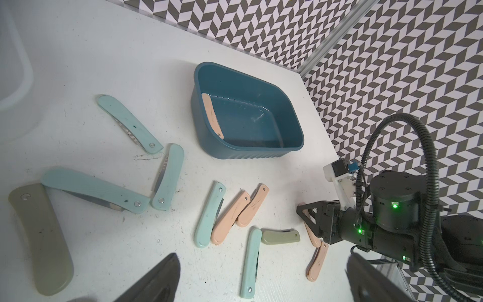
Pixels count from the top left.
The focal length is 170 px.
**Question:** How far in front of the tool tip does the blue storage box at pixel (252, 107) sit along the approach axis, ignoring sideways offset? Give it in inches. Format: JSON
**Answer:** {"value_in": 15.3}

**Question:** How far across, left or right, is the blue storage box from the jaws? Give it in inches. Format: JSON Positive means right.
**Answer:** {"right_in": -0.3}

